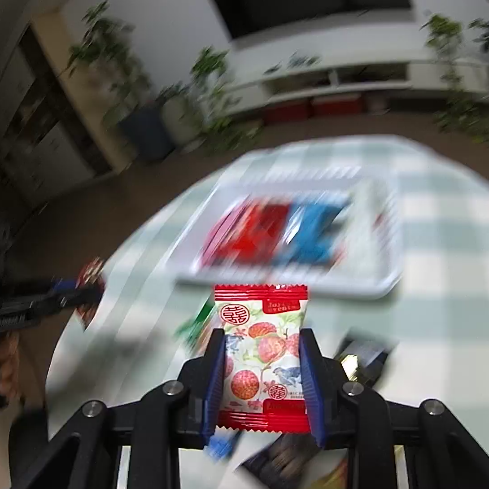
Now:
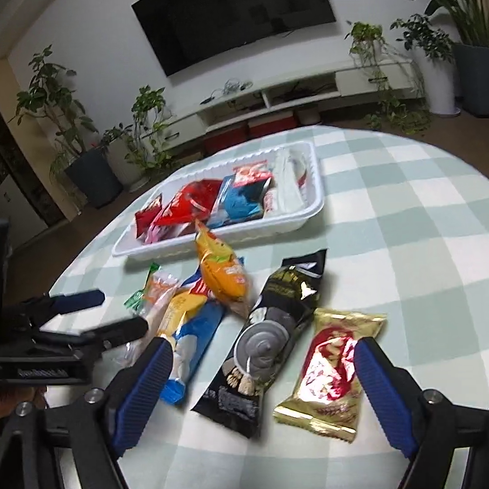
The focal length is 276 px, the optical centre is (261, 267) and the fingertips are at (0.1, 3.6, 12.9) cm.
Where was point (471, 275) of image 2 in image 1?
out of view
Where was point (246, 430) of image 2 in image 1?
out of view
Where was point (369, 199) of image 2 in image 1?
[442, 270]
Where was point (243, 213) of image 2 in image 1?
[311, 256]
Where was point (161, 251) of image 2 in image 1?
[220, 281]
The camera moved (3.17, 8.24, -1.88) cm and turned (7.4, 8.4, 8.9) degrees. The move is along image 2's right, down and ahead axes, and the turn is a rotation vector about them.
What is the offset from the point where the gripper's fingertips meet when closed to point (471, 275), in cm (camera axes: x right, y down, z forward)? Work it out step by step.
Match in image 1: out of view, so can't triangulate
Estimated depth ≈ 16.9 cm
Right of the camera ≈ 16.4 cm
Down from the camera ≈ 0.6 cm
From the fingertips = (right, down, depth) - fingertips = (16.4, 0.6, 16.9) - (0.1, 3.6, 12.9) = (16.3, -3.0, 4.0) cm
Between the fingers? no
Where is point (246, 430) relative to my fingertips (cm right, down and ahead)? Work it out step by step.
Match in image 1: out of view, so can't triangulate
Estimated depth ≈ 14.2 cm
Right of the camera ≈ -0.9 cm
Down from the camera ≈ 9.7 cm
From the fingertips = (right, down, depth) - fingertips = (-0.9, 9.7, 14.2) - (0.1, 3.6, 12.9) = (-1.0, 6.1, 1.3) cm
Between the fingers? no
